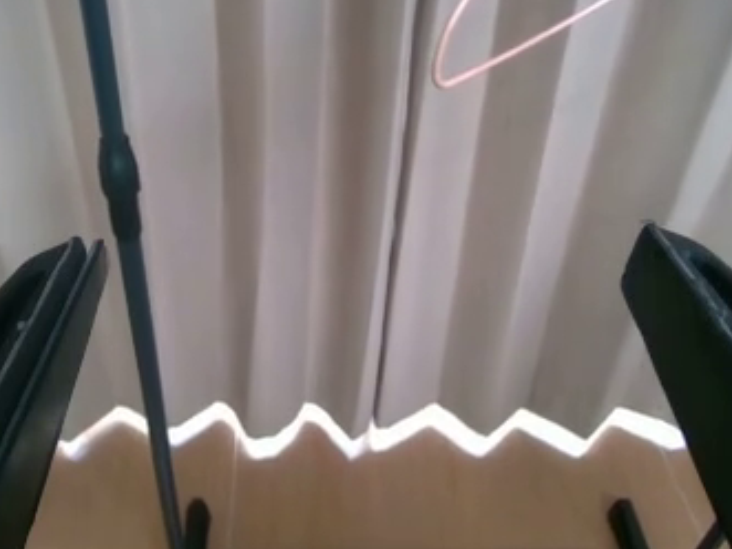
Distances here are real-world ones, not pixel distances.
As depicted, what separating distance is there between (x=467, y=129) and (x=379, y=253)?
8.56 inches

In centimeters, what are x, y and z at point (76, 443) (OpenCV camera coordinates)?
(-56.2, 32.7, 135.6)

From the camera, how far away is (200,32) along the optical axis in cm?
89.2

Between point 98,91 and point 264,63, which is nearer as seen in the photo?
point 98,91

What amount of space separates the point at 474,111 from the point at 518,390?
60.9 centimetres

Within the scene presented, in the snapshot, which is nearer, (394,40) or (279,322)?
(394,40)

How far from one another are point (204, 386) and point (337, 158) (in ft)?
1.732

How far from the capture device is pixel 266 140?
0.984 metres

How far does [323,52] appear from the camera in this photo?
0.930 meters

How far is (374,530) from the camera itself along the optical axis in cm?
127.3

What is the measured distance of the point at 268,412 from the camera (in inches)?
52.00

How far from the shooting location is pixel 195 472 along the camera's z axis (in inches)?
52.23

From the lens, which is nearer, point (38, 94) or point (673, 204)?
point (38, 94)

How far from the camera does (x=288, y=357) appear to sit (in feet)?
4.132

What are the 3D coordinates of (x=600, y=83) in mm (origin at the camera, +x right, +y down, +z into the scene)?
(316, -260, 1011)

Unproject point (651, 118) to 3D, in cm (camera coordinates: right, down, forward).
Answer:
(39.6, -21.8, 104.5)

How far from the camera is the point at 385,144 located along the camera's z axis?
97.9cm

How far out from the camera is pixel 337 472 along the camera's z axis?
4.449ft

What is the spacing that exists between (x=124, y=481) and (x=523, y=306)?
780 millimetres

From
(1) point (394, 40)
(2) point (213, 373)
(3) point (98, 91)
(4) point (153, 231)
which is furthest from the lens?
(2) point (213, 373)

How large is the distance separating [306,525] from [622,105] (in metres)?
0.851

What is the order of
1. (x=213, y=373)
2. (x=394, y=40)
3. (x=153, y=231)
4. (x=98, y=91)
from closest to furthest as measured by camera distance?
1. (x=98, y=91)
2. (x=394, y=40)
3. (x=153, y=231)
4. (x=213, y=373)

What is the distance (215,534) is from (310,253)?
525 millimetres
